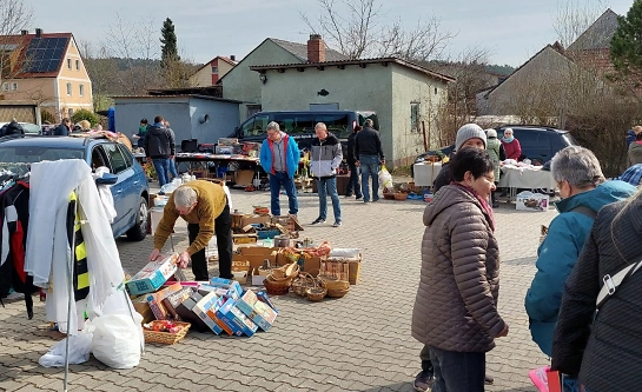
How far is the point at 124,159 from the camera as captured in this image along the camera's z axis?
10072 mm

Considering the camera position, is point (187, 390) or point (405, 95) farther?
point (405, 95)

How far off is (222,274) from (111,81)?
170 ft

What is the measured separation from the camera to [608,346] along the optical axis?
2.25 m

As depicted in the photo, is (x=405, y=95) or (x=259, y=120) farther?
(x=405, y=95)

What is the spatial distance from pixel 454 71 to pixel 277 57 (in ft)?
36.4

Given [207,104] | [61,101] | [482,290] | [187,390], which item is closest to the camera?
[482,290]

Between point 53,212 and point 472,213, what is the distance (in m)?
3.26

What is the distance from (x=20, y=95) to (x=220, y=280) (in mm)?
59666

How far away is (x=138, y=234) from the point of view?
10149 mm

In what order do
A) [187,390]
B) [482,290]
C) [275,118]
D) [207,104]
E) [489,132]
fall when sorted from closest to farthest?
[482,290] → [187,390] → [489,132] → [275,118] → [207,104]

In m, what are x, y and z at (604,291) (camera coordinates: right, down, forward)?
(1.03, 0.35, 2.28)

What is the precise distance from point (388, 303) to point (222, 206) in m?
2.17

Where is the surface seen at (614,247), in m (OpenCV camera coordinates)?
(1.05, 0.19, 2.25)

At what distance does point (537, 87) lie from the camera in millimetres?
23301

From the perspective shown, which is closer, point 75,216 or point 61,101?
point 75,216

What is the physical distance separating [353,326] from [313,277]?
51.5 inches

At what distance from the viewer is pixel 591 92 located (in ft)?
72.8

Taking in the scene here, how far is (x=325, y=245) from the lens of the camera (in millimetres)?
8224

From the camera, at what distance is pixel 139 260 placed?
8.82 meters

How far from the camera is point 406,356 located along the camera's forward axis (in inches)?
216

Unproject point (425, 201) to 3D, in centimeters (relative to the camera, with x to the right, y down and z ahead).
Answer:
(252, 14, 1501)

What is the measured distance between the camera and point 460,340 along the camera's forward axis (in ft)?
10.4
